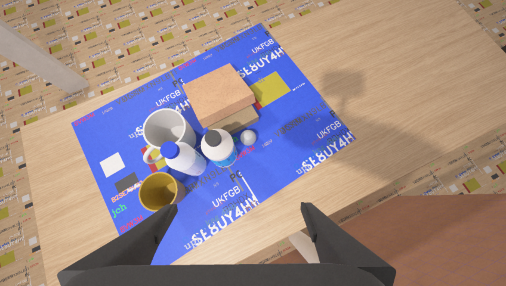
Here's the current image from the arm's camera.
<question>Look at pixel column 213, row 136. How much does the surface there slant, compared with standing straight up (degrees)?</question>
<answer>90°.</answer>
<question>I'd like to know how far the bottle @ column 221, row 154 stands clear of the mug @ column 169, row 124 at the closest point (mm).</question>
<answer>44 millimetres.</answer>
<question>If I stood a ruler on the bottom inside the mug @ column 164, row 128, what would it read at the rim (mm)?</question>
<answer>92 millimetres.</answer>
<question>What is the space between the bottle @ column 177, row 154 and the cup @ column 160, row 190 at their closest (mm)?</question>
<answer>15 millimetres.</answer>
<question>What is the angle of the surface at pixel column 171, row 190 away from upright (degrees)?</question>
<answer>90°.</answer>
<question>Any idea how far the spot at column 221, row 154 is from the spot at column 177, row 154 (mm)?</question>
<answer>85 millimetres.</answer>
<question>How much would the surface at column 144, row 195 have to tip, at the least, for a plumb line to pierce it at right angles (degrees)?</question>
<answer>82°.</answer>
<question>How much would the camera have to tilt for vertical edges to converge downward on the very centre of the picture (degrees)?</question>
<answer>15°.</answer>
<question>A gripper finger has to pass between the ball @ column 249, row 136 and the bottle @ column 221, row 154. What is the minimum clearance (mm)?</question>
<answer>20 millimetres.</answer>
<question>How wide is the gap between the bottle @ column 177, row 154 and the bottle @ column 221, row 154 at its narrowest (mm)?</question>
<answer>15 millimetres.</answer>
